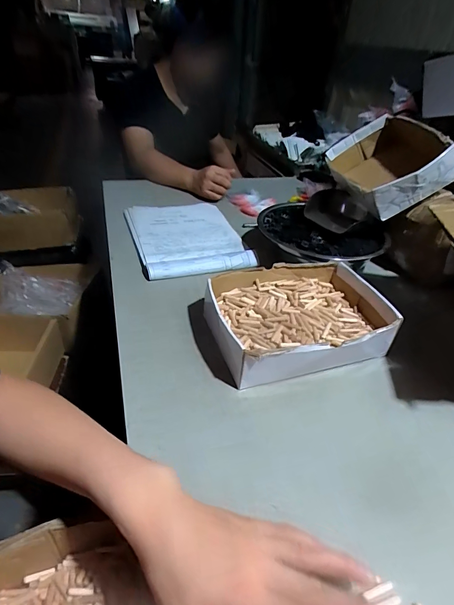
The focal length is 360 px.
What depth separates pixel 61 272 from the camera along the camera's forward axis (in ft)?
3.455

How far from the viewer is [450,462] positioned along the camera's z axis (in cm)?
39.3

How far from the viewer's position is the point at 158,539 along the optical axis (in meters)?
0.263

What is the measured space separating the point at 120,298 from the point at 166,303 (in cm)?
7.1

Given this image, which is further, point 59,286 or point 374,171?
point 59,286

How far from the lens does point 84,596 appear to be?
0.342 metres

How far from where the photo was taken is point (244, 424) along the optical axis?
1.368ft

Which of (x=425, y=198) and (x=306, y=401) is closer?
(x=306, y=401)

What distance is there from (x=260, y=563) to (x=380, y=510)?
0.158m

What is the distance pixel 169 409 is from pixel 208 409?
46mm

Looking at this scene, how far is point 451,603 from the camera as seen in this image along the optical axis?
0.304 m

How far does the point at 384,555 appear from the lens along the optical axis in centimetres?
32.8

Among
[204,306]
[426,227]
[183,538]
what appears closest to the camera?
[183,538]

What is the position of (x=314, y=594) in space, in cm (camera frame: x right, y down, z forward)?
(6.3, 20.8, 25.8)

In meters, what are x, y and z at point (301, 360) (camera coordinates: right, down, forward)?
(0.091, 0.071, 0.443)

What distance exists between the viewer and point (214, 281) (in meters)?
0.538

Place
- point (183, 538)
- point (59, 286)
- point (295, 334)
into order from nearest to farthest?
point (183, 538), point (295, 334), point (59, 286)

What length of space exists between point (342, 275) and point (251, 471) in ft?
1.143

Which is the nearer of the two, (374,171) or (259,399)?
(259,399)

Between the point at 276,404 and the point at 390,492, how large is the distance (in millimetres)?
146

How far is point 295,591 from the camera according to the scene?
257mm

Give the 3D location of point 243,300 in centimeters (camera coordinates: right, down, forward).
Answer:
(2.5, -0.3, 53.9)
